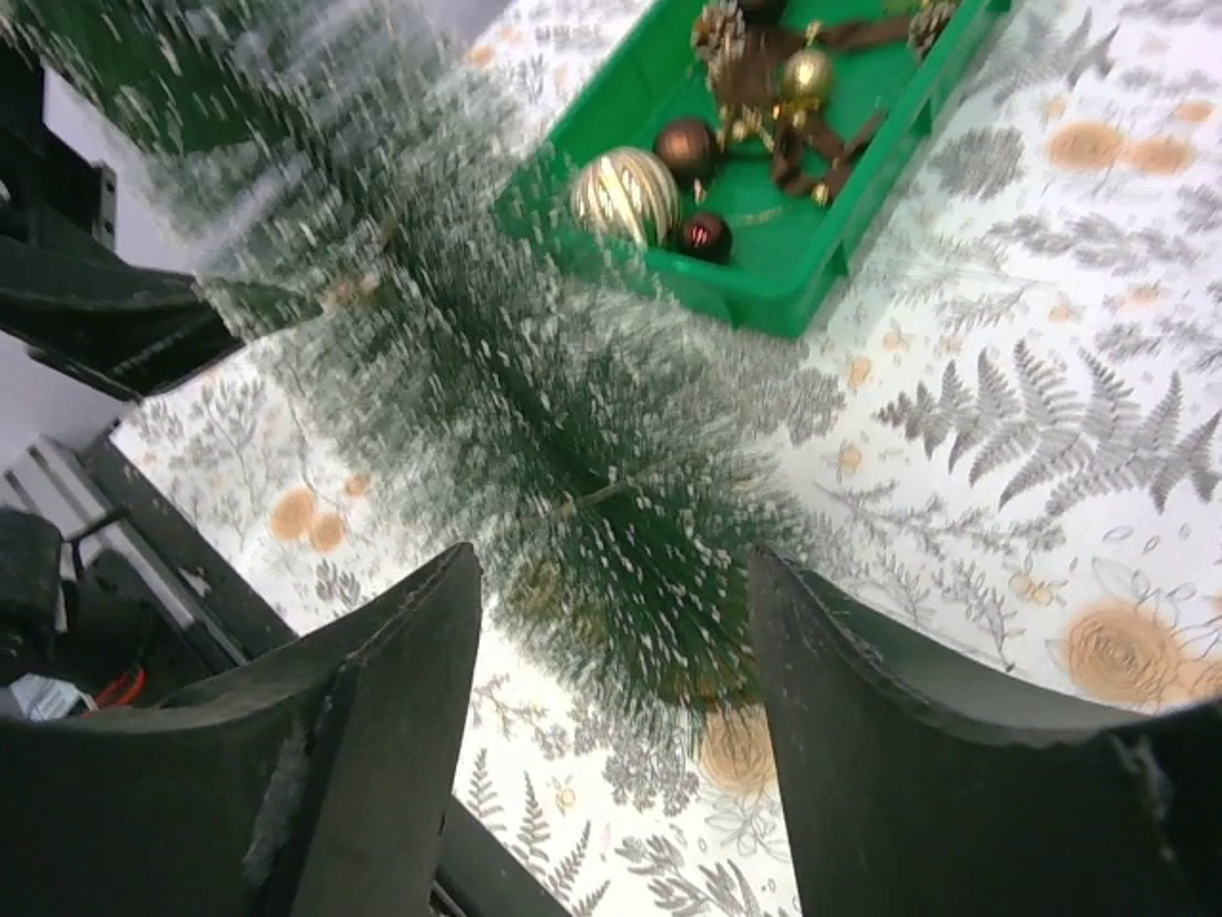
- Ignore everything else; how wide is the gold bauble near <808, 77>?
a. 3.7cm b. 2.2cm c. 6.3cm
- a
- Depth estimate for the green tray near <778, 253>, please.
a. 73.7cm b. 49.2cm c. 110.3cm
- b
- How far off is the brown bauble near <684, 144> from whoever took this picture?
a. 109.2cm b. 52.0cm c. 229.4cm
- b
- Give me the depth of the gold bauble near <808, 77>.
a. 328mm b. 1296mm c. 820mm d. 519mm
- d
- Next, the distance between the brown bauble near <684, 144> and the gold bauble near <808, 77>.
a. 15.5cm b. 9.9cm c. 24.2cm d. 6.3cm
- b
